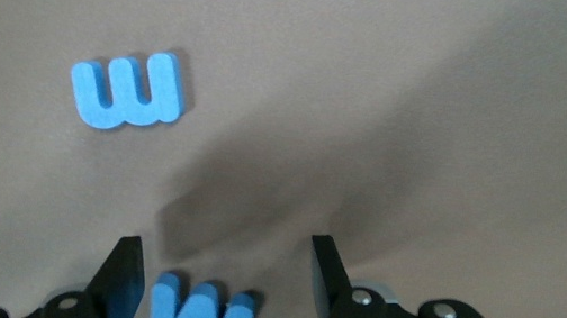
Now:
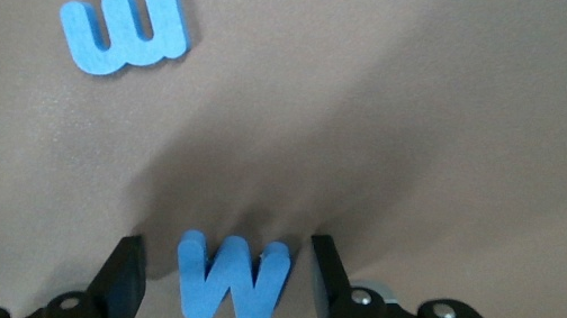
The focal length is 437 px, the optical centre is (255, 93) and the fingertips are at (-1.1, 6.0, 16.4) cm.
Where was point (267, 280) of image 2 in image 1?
out of view
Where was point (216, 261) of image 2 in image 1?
[185, 306]
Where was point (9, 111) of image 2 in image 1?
[16, 148]
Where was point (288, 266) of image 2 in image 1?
[251, 317]
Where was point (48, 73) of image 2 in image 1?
[55, 119]
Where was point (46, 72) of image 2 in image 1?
[53, 118]
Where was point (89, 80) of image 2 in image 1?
[90, 130]
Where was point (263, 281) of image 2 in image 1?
out of view
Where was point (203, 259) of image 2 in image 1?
[173, 302]
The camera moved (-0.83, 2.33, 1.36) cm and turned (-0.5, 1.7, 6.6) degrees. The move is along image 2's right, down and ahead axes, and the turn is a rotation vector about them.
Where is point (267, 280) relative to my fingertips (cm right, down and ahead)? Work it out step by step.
Match in image 1: out of view, so can't triangulate
Depth ≈ 14.9 cm
Right of the camera = (x - centre x) * depth / focal length = (267 - 255) * 14.9 / 437 = 0.4 cm
Down from the camera = (y - centre y) * depth / focal length = (280 - 93) * 14.9 / 437 = 6.4 cm
From the fingertips = (right, down, depth) - fingertips = (0.4, 6.4, 14.9) - (-1.1, 6.0, 16.4) = (1.5, 0.4, -1.5) cm
Is that point where the fingertips would close? yes
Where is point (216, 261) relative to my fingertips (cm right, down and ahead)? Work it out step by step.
Match in image 1: (185, 306)
Lens distortion: small
With the camera's turn undone = (185, 306) rotated by (0.5, -1.7, -6.6) degrees = (197, 310)
Disparity in y = 310 - 261 = 49 px
Pixels from centre = 310 - 93 = 217 px
Depth = (focal length * move down - pixels from centre * move ahead) / disparity = (437 * 2.33 - 217 * 1.36) / 49 = (1018.21 - 295.12) / 49 = 723.09 / 49 = 14.8 cm
Right of the camera = (x - centre x) * depth / focal length = (216 - 255) * 14.8 / 437 = -1.3 cm
Down from the camera = (y - centre y) * depth / focal length = (261 - 93) * 14.8 / 437 = 5.7 cm
From the fingertips = (right, down, depth) - fingertips = (-1.3, 5.7, 14.8) - (-1.1, 6.0, 16.4) = (-0.2, -0.3, -1.6) cm
Is that point where the fingertips would close? yes
